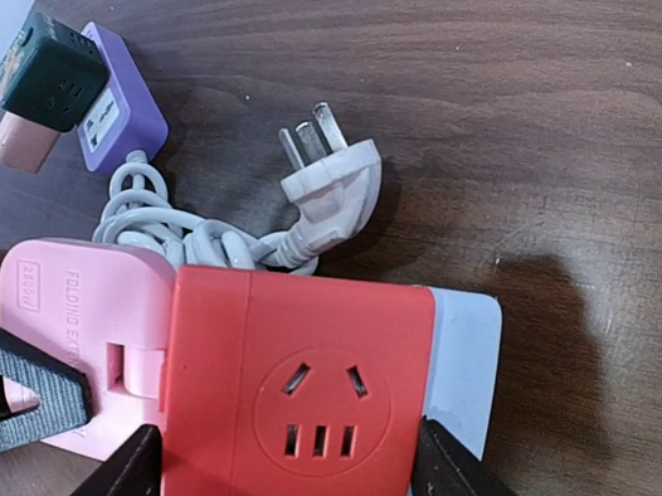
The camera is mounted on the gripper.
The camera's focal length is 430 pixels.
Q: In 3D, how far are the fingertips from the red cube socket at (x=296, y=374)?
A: 0.9 in
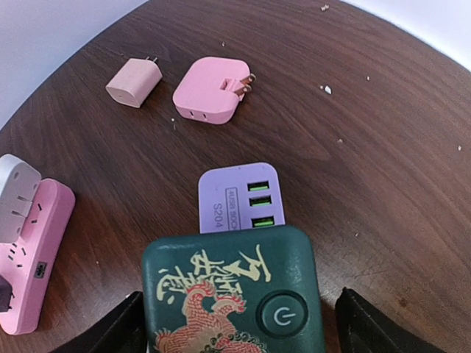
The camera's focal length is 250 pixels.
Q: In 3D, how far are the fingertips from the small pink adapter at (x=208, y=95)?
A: 6.5 in
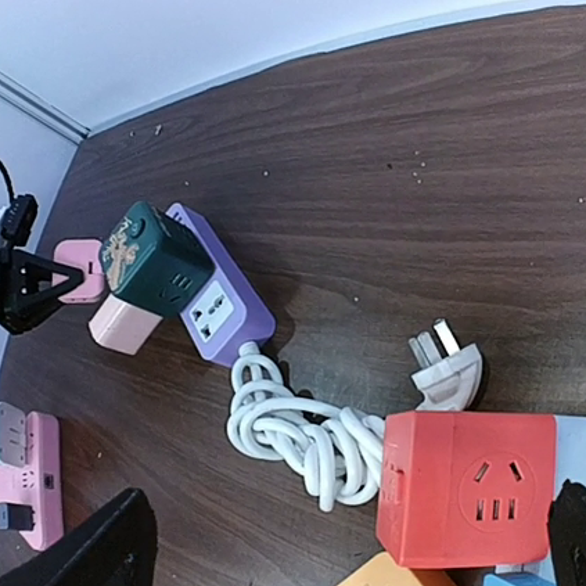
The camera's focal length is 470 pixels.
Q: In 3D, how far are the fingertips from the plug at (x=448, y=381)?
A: 5.0 in
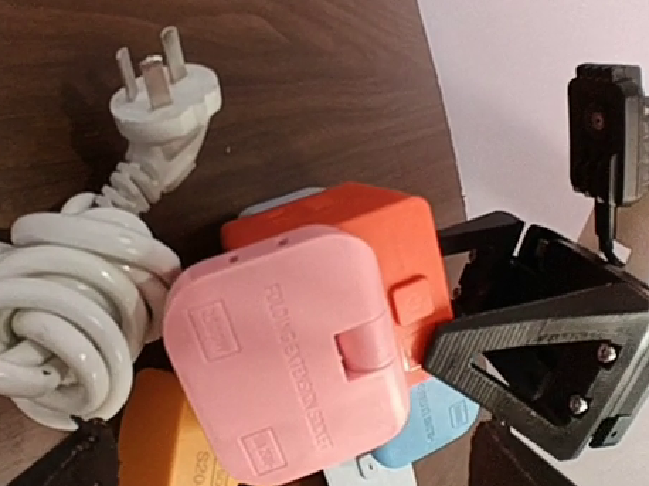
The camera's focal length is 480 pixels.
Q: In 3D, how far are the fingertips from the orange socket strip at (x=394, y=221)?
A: 2.6 in
